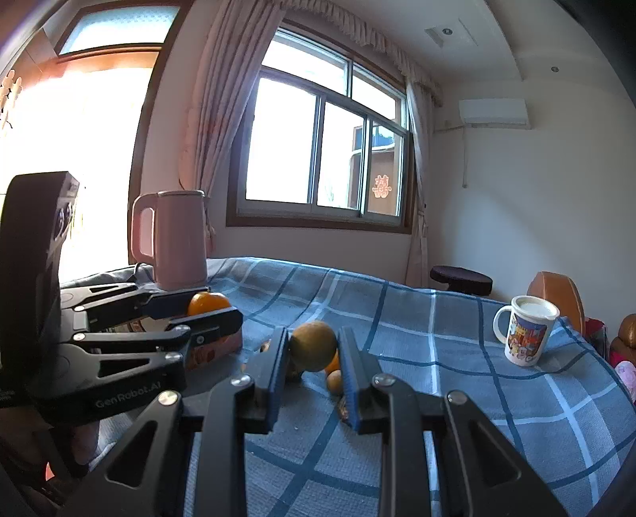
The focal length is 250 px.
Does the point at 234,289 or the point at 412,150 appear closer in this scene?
the point at 234,289

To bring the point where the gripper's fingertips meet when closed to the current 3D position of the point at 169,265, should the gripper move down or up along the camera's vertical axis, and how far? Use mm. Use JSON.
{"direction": "up", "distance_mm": 53}

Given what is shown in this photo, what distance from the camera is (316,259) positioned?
1.71 meters

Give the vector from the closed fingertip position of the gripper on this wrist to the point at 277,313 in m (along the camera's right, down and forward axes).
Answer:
(-0.061, 0.039, 0.307)

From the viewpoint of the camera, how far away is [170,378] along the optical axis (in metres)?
0.09

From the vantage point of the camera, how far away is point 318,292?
495mm

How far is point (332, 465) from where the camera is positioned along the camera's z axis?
14.8 centimetres

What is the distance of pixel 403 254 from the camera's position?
2381mm

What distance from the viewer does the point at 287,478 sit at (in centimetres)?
13.3

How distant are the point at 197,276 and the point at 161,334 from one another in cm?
45.8

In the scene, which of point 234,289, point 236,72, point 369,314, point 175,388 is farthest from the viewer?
point 236,72

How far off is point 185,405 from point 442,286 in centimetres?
247.4

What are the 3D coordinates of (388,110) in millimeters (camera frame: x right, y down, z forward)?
(817, -1687, 2038)

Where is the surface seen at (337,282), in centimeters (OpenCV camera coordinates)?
(5.6, 2.0, 50.5)

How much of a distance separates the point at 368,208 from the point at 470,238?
1.16 m

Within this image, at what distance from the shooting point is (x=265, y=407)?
0.07m

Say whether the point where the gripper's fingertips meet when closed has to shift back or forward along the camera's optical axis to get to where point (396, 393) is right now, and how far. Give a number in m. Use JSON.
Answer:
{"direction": "back", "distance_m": 0.060}

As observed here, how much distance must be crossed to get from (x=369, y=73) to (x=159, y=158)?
1.91 meters

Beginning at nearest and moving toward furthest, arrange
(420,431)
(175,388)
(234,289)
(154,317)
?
1. (420,431)
2. (175,388)
3. (154,317)
4. (234,289)

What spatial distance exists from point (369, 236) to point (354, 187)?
428mm

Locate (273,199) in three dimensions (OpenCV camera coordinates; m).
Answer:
(-0.238, -0.468, 1.505)

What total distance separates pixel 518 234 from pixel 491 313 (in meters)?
2.12

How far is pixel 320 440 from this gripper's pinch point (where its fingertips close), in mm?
118

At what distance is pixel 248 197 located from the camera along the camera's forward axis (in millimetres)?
1389

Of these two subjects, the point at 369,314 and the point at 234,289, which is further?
the point at 234,289

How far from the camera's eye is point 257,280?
538 mm

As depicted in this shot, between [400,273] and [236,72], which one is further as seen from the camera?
[400,273]
